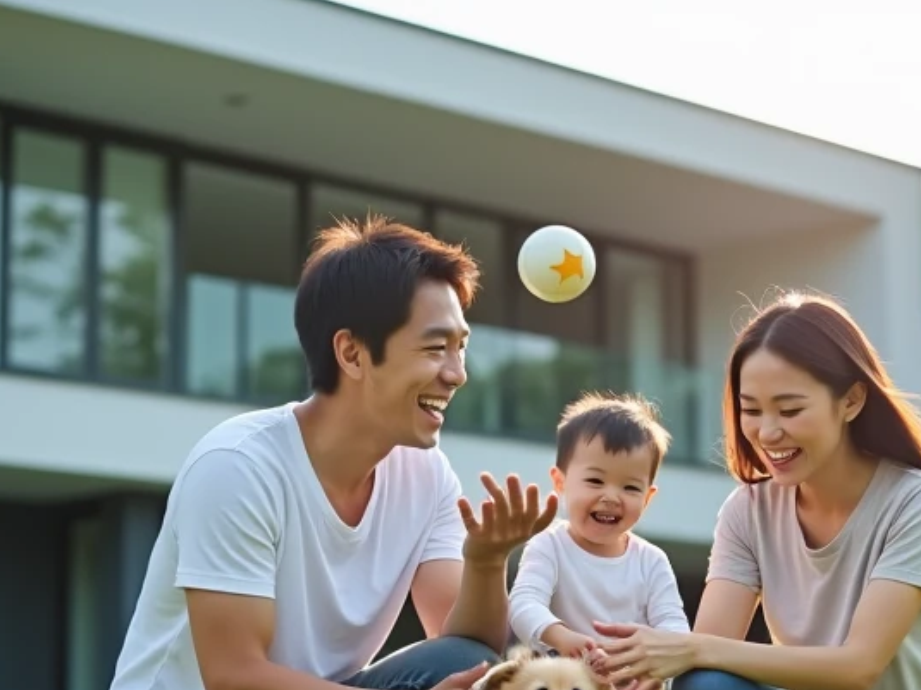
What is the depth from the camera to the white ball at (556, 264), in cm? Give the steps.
Opposite edges: (517, 264), (596, 264)
Real size across the line of sight ~ 26.7 cm
Apparent size = 596 - 517 = 79 px
Focal length ~ 1790 px
Distance from the camera = focal length * real size / apparent size = 1790 * 26.7 / 79 = 605.0 cm
